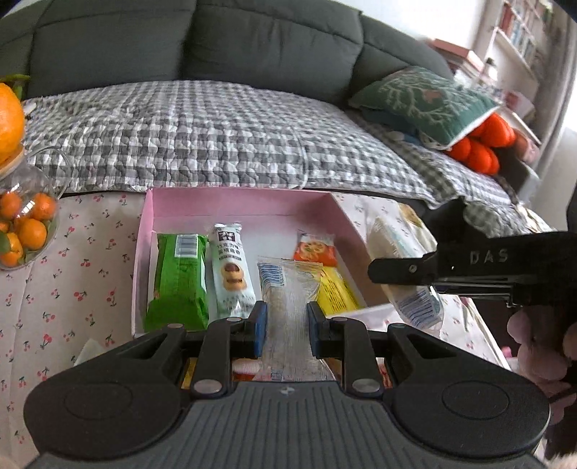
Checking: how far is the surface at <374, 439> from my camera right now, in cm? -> roughly 4.2 centimetres
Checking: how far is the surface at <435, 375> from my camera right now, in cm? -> roughly 5.8 centimetres
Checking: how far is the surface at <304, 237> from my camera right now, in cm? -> roughly 34.1 centimetres
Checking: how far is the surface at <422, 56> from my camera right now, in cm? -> roughly 83.4 centimetres
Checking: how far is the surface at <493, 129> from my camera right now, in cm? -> roughly 66.3 centimetres
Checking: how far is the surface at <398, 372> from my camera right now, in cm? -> roughly 7.5 centimetres
